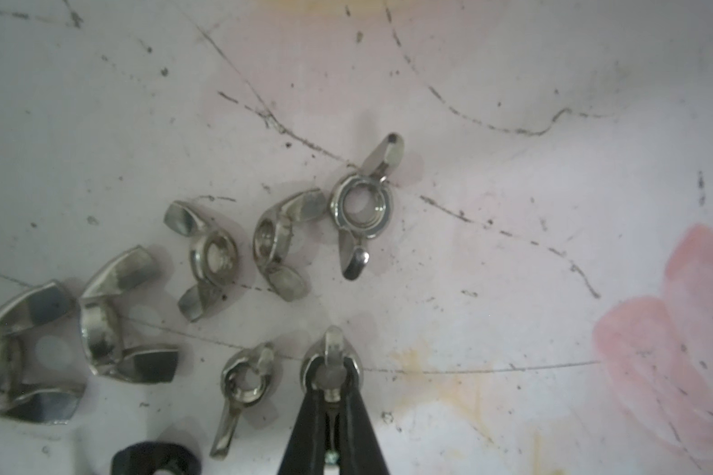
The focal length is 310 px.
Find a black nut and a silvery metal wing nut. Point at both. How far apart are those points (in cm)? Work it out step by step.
Black nut: at (151, 457), depth ≈ 9.2 cm
Silvery metal wing nut: at (0, 394), depth ≈ 8.2 cm
Difference across the image ≈ 4.2 cm
Depth difference = 9.2 - 8.2 = 1.0 cm
Distance = sqrt(difference across the image^2 + depth difference^2) = sqrt(4.2^2 + 1.0^2) = 4.3 cm
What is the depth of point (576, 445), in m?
0.119
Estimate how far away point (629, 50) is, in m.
0.109
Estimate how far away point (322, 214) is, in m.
0.098
